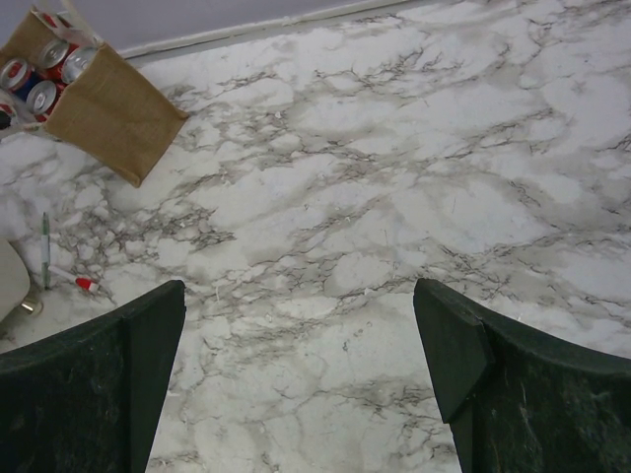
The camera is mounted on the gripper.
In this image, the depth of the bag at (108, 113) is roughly 51.9 cm.
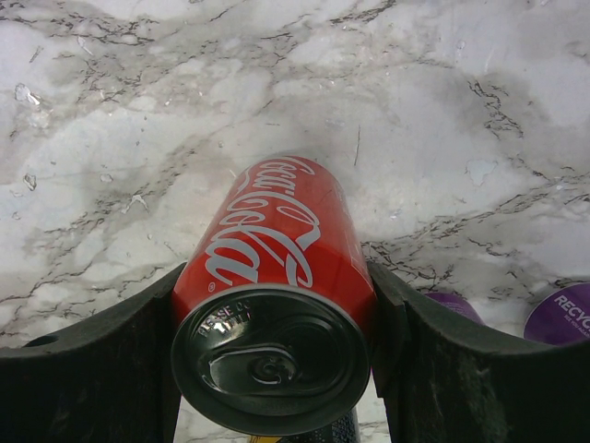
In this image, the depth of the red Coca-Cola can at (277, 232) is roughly 10.6 cm.
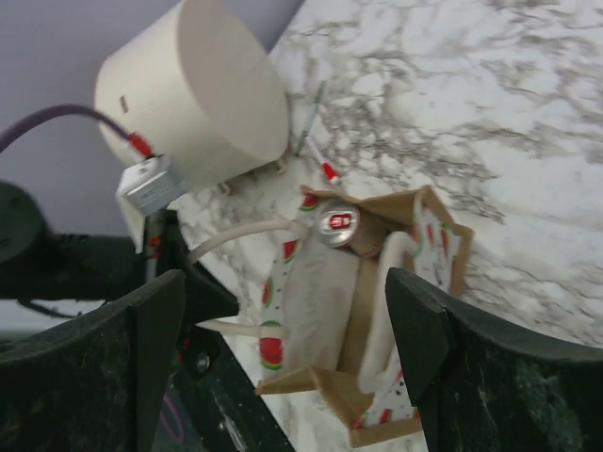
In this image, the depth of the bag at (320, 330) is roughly 42.2 cm.
